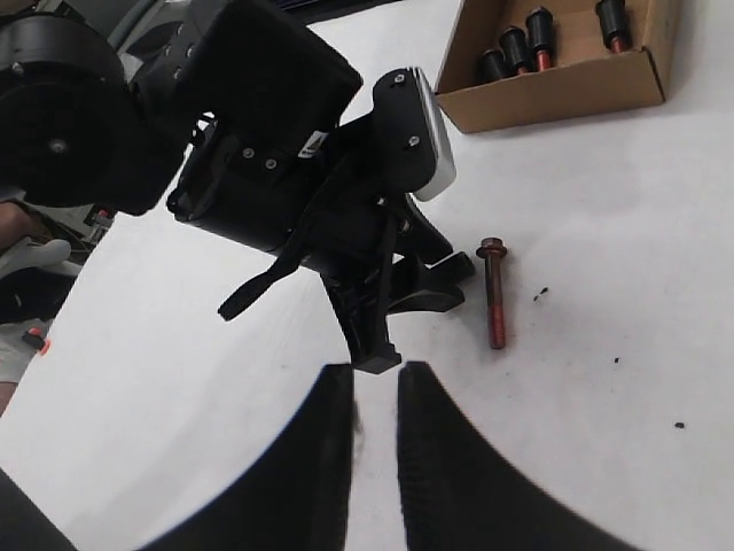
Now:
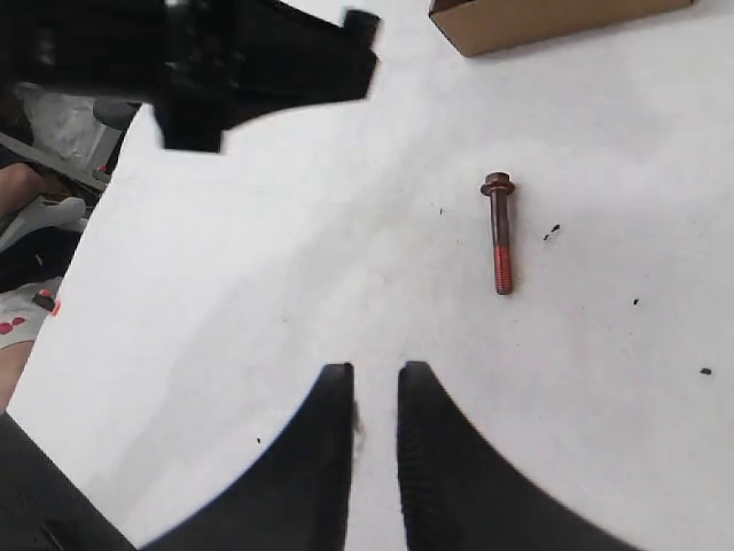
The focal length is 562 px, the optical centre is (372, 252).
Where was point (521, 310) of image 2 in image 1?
[513, 364]
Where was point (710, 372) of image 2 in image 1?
[683, 426]
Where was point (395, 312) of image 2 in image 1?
hidden
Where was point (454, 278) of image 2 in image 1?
[450, 332]
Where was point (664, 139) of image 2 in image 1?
[641, 217]
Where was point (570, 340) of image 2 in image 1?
[558, 393]
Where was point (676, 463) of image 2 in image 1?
[653, 509]
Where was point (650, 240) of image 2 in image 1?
[629, 305]
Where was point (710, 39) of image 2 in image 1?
[680, 133]
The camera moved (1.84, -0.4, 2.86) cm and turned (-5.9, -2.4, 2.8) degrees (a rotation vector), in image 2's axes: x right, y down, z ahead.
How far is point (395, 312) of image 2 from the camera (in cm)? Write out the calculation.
Same point in image 1: hidden, so can't triangulate
Estimated depth ≈ 36.6 cm
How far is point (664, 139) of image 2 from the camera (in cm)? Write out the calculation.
Same point in image 1: (641, 217)
Lens distortion: small
Without the rotation = (641, 217) rotated by (5.9, 2.4, -2.8) degrees = (671, 143)
Shift in x = 671 - 664 = 7 px, too small to triangulate
Estimated depth ≈ 29.7 cm
